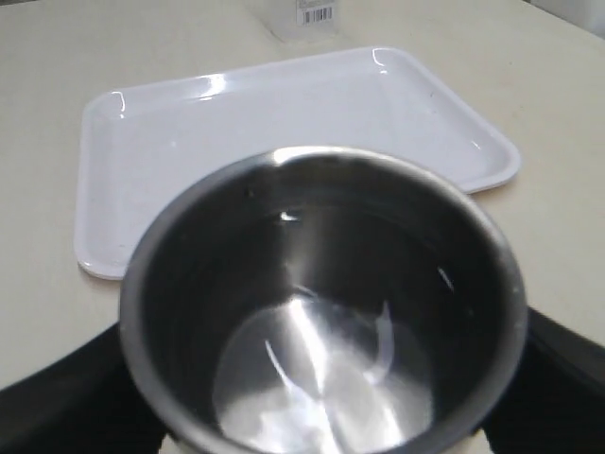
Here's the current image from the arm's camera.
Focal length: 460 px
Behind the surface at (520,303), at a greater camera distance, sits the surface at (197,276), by 0.023 metres.
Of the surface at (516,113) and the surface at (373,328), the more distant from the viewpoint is the surface at (516,113).
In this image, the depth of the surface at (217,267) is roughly 0.110 metres.
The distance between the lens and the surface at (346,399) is 0.109 metres.
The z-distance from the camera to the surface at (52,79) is 0.401 metres.
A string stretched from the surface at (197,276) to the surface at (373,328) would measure 0.046 metres.
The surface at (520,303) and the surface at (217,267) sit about 0.064 metres from each other.
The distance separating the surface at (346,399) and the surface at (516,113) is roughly 0.310 metres.
